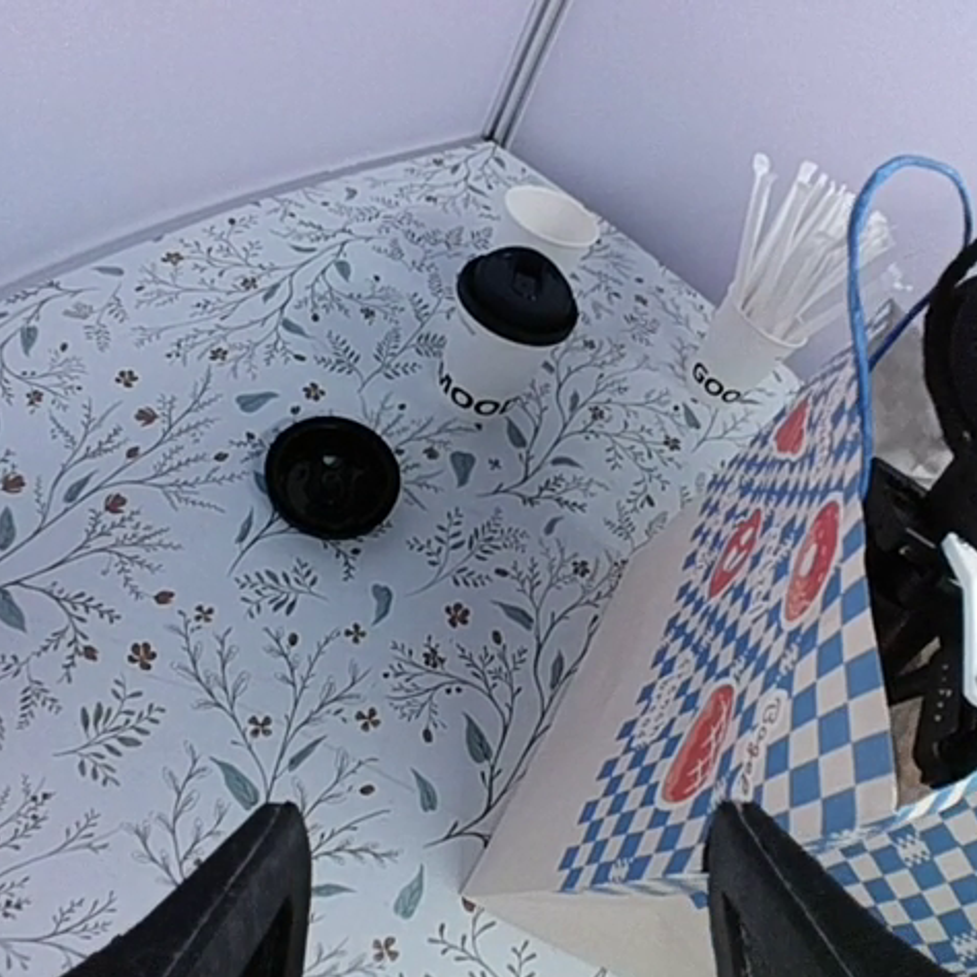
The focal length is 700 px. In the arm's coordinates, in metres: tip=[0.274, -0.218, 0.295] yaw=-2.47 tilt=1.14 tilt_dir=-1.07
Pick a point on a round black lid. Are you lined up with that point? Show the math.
Round black lid: at (332, 473)
Where the gripper would land if lowered vertically: (310, 908)
Gap right in the picture: about -0.022 m (as if seen from straight overhead; perspective puts the point's pixel right of the landing spot)
Gap up in the picture: about 0.274 m
Picture right, in the arm's axes = (cos(yaw), sin(yaw)) = (cos(-2.47), sin(-2.47)) = (-0.783, -0.622)
Picture up, in the arm's axes = (-sin(yaw), cos(yaw)) = (0.622, -0.783)
Move = gap right * picture right + gap up * picture up = -0.022 * (-0.783, -0.622) + 0.274 * (0.622, -0.783) = (0.188, -0.201) m
New position = tip + move = (0.274, -0.218) + (0.188, -0.201) = (0.462, -0.419) m
Length of the move = sqrt(0.188^2 + (-0.201)^2) = 0.275 m
Lined up (within 0.02 m)? 0.275 >= 0.02, so no
